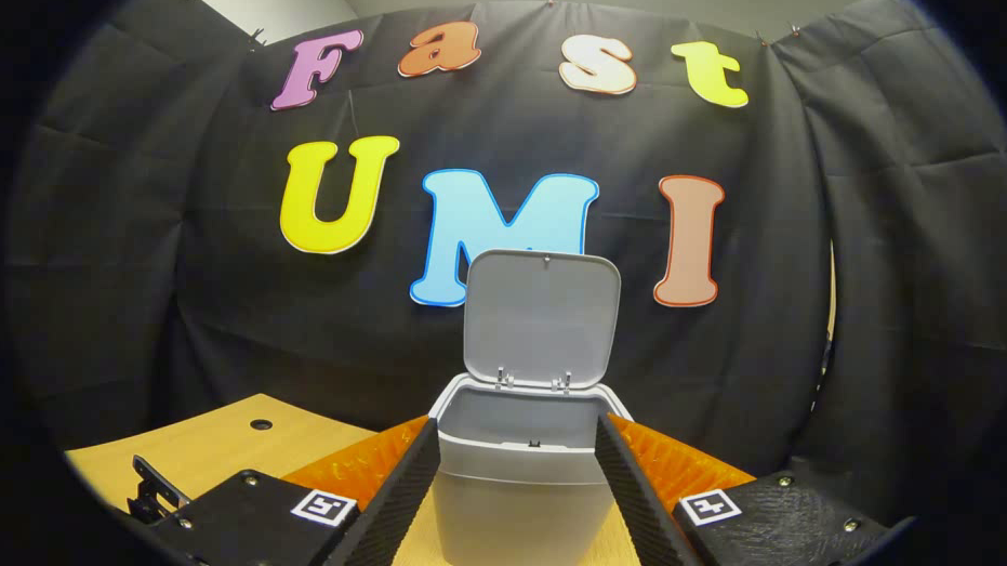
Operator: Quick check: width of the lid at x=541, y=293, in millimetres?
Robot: 193
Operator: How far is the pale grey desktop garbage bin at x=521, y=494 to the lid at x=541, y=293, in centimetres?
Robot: 26
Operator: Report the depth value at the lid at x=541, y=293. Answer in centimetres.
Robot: 42
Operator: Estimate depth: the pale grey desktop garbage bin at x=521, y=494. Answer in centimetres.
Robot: 24
